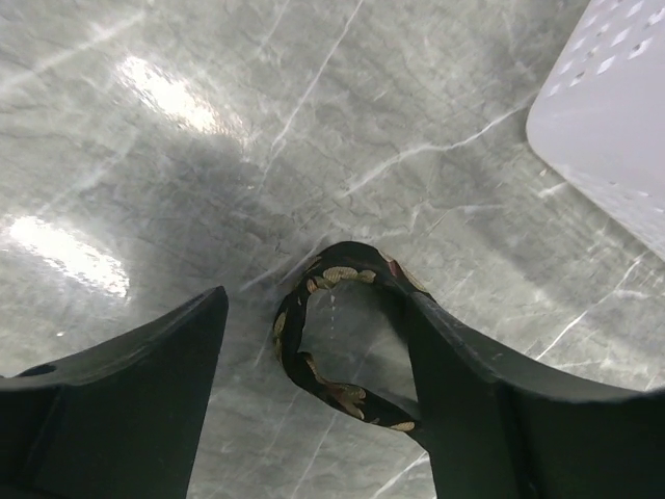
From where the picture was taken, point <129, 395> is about 8.0cm away.
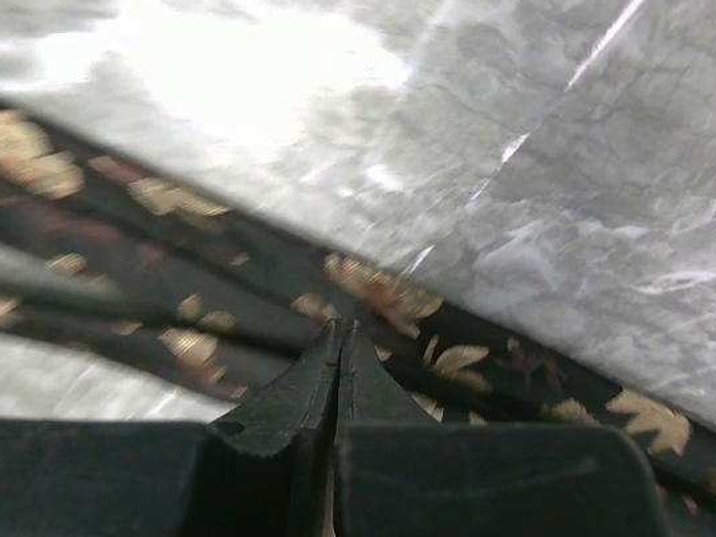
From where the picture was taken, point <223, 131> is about 14.5cm away.
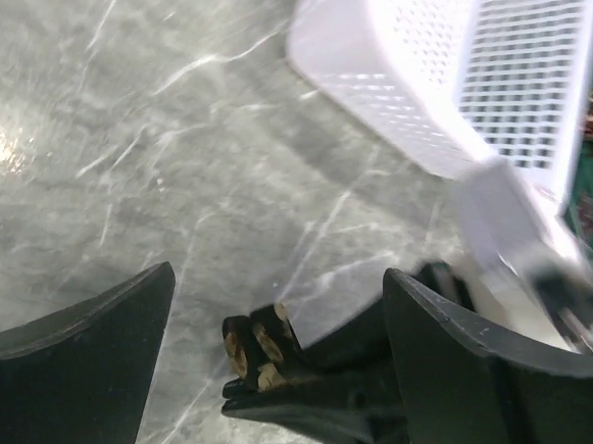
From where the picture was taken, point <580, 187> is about 48.4cm away.
